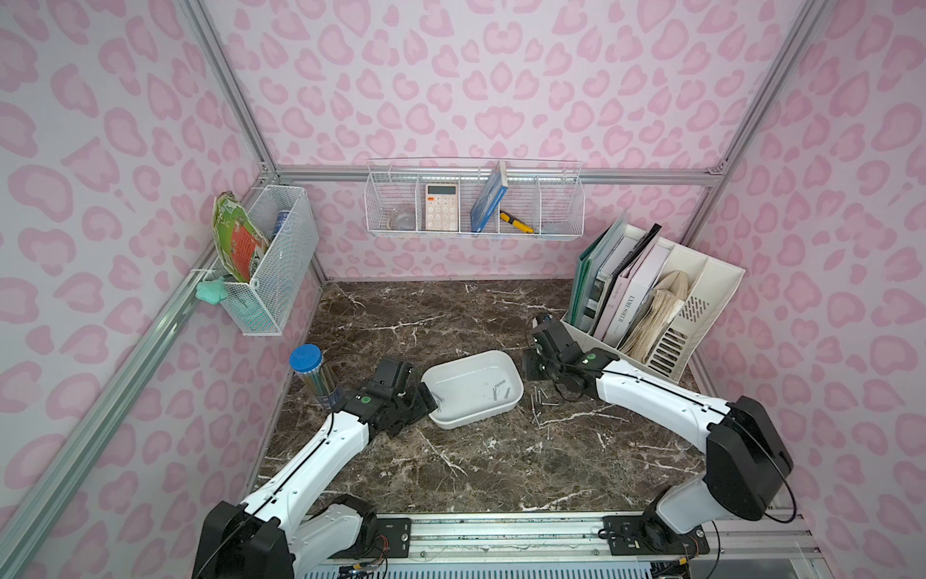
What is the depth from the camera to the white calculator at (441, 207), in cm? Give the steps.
Edge pixels: (441, 183), (441, 231)
Physical size ≈ 12.8 cm
Size in pixels = 231 − 183 = 48 px
Focal length ≈ 360 px
Distance = focal length × physical size ÷ size in pixels = 360 × 12.8 ÷ 48 = 96.0 cm
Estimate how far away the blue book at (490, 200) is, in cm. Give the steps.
Edge pixels: (472, 232), (507, 167)
Physical size ≈ 19.2 cm
Size in pixels = √((507 − 472)² + (232 − 167)²) = 74 px
Distance = focal length × physical size ÷ size in pixels = 360 × 19.2 ÷ 74 = 93.4 cm
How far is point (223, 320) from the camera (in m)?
0.790
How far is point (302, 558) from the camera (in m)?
0.489
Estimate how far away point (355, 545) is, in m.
0.633
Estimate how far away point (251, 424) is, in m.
0.897
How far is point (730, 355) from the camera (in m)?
0.987
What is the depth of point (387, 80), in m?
0.823
